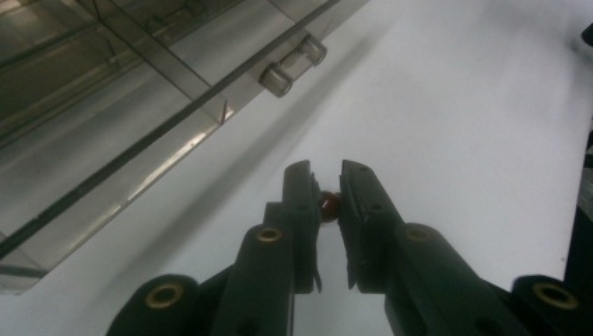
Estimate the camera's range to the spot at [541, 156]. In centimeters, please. 21
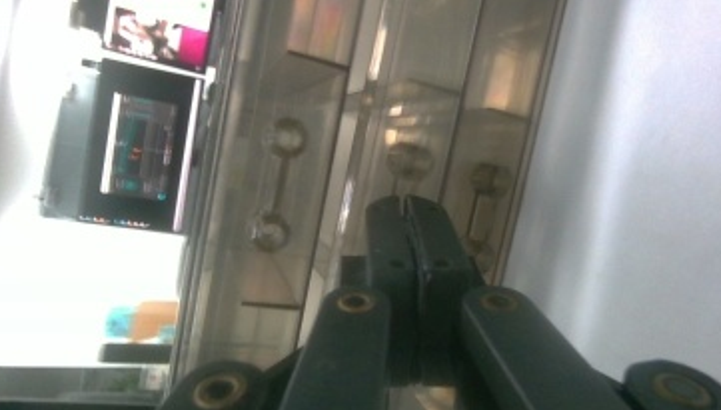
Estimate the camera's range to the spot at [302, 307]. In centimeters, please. 12
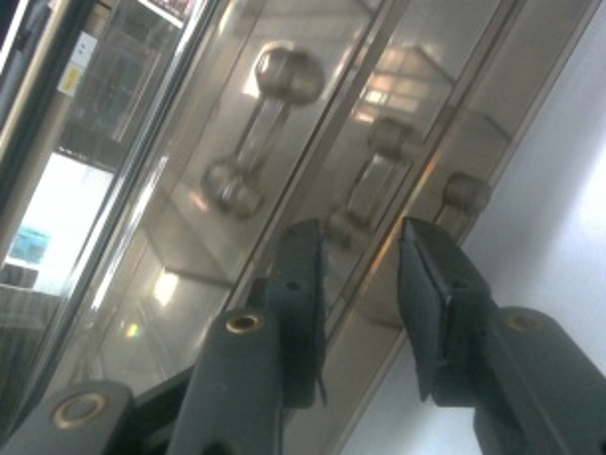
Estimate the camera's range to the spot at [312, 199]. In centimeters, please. 10
